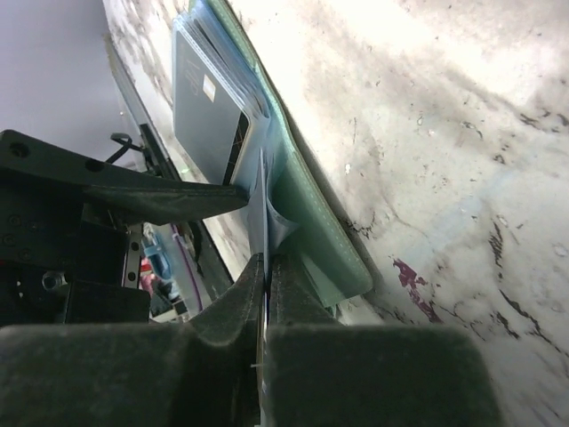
estimated depth of point (161, 31) - 10.3 in
estimated depth of point (91, 15) - 20.0 in
estimated depth of point (501, 269) - 3.2 in
estimated depth of point (244, 281) - 4.3 in
